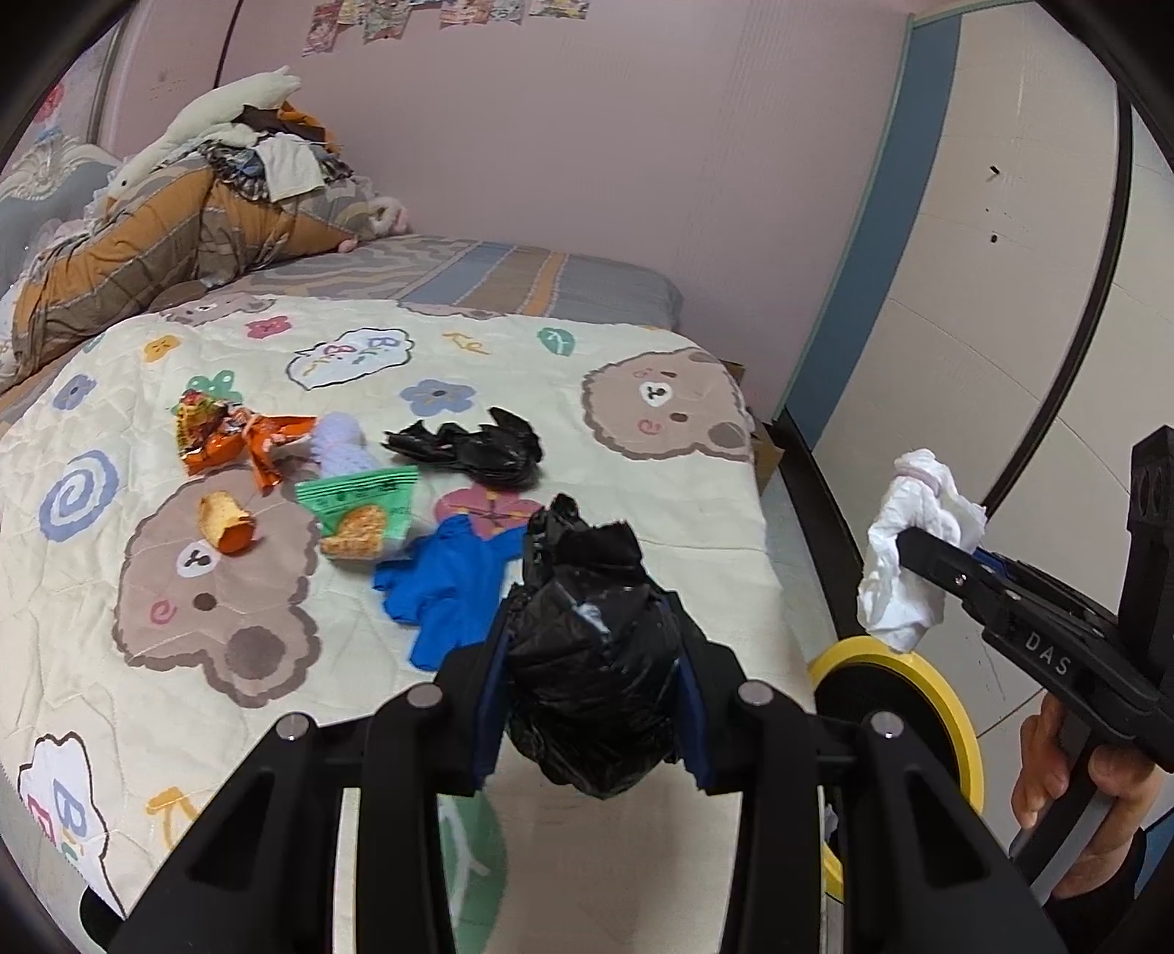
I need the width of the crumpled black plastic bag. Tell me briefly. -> About 3.9 cm across.
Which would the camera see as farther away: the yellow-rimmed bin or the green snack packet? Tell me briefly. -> The yellow-rimmed bin is deeper.
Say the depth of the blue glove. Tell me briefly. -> Its depth is about 24.1 cm.
